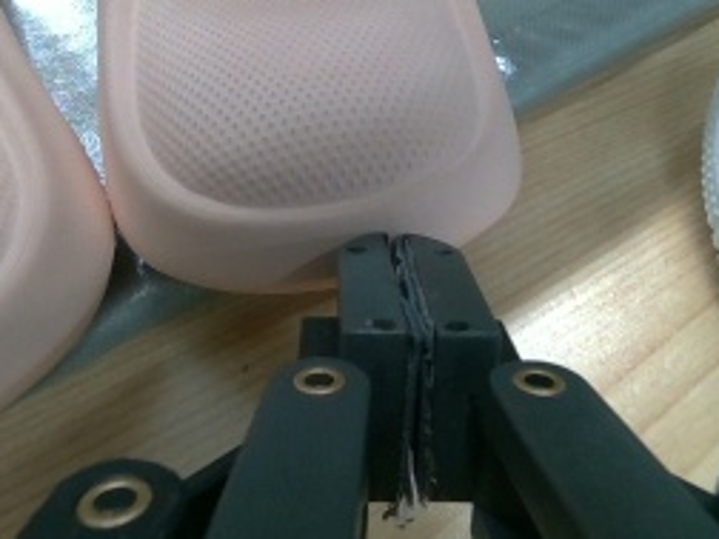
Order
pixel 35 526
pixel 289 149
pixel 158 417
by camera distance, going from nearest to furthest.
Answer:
pixel 35 526, pixel 289 149, pixel 158 417

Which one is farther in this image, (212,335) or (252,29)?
(212,335)

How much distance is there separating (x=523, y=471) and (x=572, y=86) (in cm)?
13.9

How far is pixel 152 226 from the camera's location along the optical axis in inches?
4.54

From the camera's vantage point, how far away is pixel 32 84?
0.131m

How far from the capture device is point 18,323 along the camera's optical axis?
4.09 inches

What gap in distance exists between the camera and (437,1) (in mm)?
126

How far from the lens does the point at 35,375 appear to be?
0.351ft

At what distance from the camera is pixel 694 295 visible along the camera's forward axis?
14.2 cm

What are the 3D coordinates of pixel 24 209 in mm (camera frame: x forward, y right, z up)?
(111, -60, 11)

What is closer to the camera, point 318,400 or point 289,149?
point 318,400

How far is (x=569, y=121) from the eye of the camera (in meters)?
0.172

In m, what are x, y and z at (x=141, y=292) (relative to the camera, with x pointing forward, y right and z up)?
(0.133, -0.047, -0.005)

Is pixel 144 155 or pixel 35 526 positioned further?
pixel 144 155

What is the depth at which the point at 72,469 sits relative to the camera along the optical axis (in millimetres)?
118

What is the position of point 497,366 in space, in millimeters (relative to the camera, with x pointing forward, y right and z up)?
(77, 17, -12)

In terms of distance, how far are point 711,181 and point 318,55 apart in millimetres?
98

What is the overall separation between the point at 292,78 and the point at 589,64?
4.19 inches

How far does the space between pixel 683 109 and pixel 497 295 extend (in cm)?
8.5

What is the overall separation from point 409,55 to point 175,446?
8.6 cm

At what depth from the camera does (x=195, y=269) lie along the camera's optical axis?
11.8 cm

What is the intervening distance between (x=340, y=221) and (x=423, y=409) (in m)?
0.035

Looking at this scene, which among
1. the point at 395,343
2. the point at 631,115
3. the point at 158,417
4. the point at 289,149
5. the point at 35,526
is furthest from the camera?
the point at 631,115
